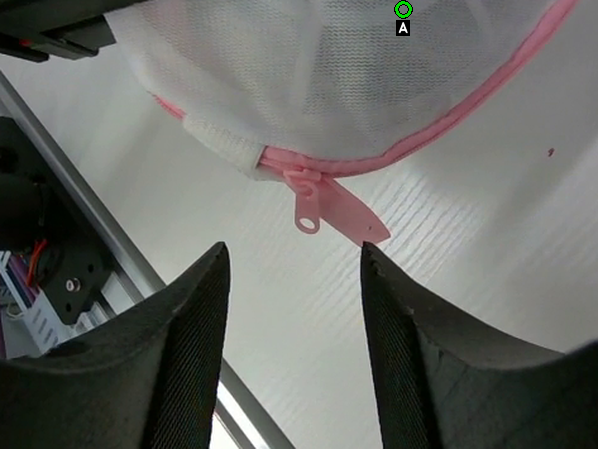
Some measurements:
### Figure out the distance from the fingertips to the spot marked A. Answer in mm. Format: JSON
{"answer_mm": 77}

